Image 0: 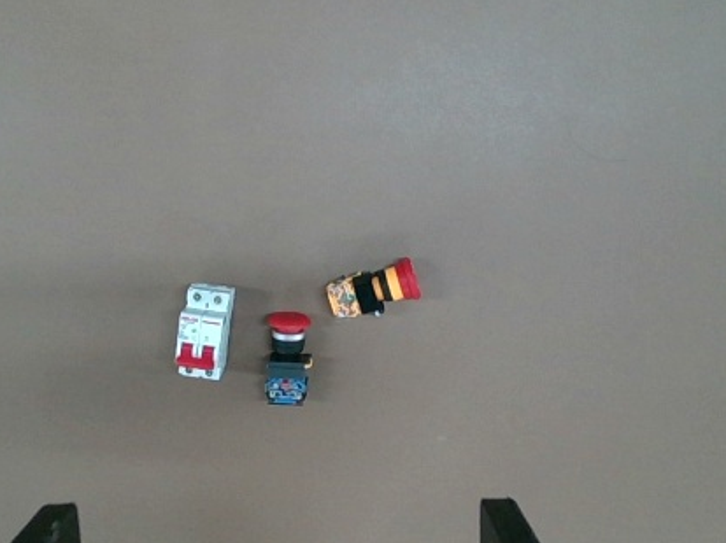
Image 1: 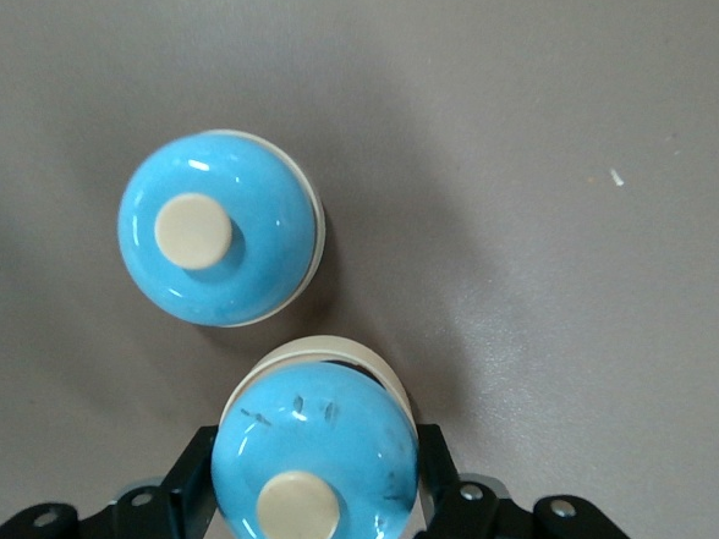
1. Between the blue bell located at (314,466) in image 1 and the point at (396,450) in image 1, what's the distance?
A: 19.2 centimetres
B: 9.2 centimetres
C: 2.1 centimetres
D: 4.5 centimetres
C
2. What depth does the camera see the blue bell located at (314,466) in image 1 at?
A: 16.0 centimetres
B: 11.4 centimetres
B
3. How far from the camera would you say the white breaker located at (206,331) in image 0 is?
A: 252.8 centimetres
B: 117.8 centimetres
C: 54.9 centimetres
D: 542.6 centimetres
C
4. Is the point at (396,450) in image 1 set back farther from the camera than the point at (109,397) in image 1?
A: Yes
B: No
B
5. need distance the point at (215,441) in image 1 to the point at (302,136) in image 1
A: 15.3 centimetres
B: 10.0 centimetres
B
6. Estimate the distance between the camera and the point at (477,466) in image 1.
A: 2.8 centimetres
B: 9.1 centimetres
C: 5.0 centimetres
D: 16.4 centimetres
D
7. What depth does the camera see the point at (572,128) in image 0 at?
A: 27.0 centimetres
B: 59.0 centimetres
B
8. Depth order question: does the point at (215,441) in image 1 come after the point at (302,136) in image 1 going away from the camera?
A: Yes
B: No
B
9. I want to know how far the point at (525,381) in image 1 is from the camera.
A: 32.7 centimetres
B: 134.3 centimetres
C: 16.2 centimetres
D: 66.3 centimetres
C
